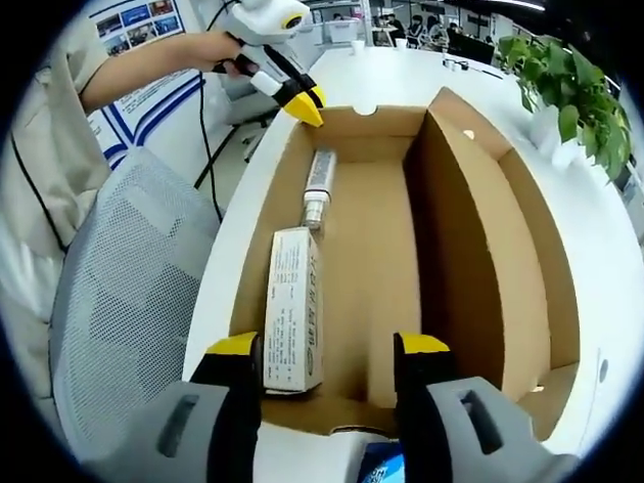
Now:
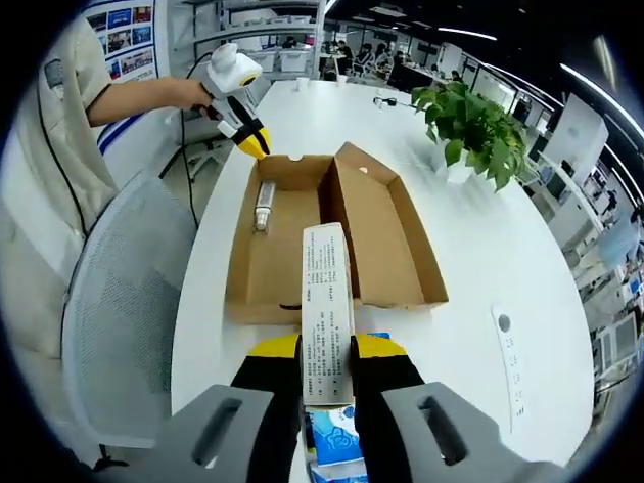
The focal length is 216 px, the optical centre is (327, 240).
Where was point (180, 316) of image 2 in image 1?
[188, 357]
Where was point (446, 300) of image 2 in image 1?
[578, 360]
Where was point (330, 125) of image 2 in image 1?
[402, 84]
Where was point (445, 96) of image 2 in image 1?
[539, 50]
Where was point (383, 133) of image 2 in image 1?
[467, 96]
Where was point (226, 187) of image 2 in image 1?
[265, 162]
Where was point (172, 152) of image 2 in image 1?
[223, 134]
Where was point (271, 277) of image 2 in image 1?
[326, 316]
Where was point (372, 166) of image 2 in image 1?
[480, 128]
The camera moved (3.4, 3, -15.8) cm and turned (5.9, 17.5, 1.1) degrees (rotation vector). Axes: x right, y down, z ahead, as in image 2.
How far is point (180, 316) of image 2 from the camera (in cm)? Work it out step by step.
Same point in image 1: (188, 357)
Lens distortion: too large to triangulate
Estimated depth ≈ 26.9 cm
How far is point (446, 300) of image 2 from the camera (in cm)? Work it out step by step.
Same point in image 1: (578, 360)
Lens distortion: too large to triangulate
Estimated depth ≈ 28.1 cm
